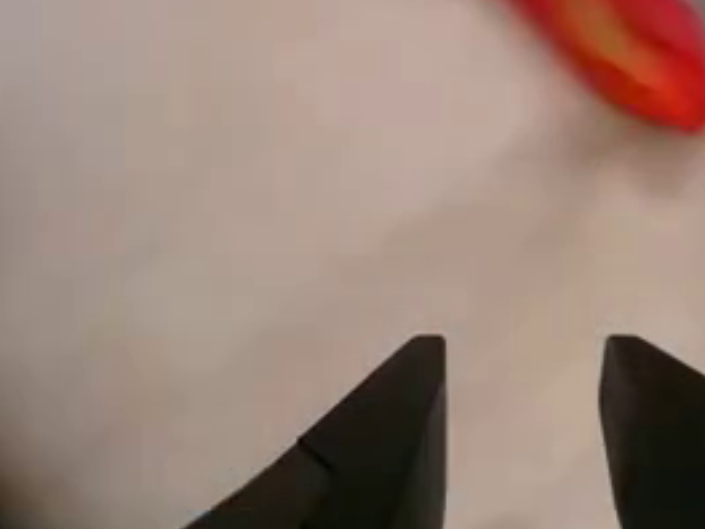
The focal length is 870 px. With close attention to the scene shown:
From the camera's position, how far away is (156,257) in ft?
0.869

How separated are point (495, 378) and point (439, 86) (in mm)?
98

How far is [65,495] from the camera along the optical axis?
0.275m

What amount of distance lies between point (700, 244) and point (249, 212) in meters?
0.154

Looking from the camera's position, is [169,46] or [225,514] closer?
[225,514]

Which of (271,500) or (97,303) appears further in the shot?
(97,303)

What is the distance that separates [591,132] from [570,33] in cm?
3.7

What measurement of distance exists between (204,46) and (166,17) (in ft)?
0.043

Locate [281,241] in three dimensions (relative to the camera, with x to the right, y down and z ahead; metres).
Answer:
(-0.021, -0.007, 0.269)

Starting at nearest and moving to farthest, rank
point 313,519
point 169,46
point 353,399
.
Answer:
point 313,519
point 353,399
point 169,46

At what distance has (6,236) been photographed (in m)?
0.258

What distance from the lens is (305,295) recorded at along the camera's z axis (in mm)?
274

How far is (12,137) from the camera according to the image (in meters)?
0.252

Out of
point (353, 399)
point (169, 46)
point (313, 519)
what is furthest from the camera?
point (169, 46)

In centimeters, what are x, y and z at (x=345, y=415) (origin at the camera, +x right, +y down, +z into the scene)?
(0.0, 1.4, 8.2)

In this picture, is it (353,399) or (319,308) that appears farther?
(319,308)

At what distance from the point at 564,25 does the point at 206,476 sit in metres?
0.179

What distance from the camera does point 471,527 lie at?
29.9 centimetres

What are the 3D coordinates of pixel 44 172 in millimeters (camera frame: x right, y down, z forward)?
(-88, -27, 255)

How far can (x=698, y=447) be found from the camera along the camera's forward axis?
0.072 m

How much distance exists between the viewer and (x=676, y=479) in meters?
0.076

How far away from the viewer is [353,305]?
0.907 ft

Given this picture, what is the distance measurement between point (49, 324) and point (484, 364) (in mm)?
136
